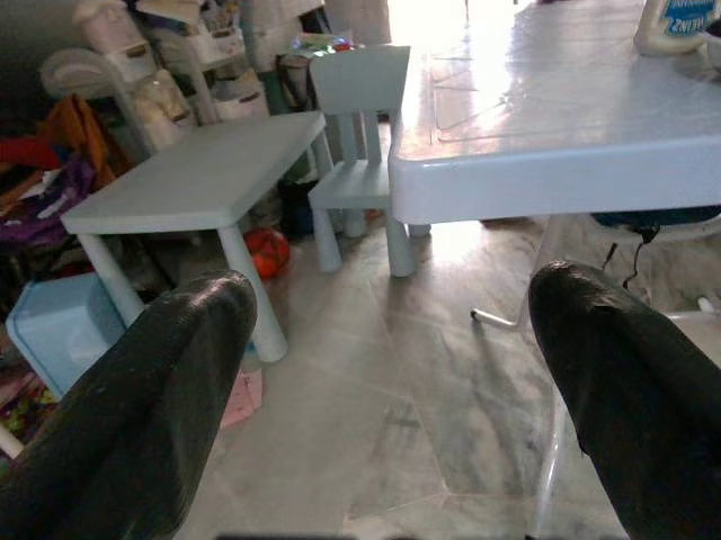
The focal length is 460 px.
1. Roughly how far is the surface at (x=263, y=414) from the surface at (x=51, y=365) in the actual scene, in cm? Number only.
54.1
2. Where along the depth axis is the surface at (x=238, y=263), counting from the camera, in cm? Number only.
103.7
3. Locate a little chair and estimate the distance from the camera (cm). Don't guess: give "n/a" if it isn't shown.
(x=357, y=123), 143.4 cm
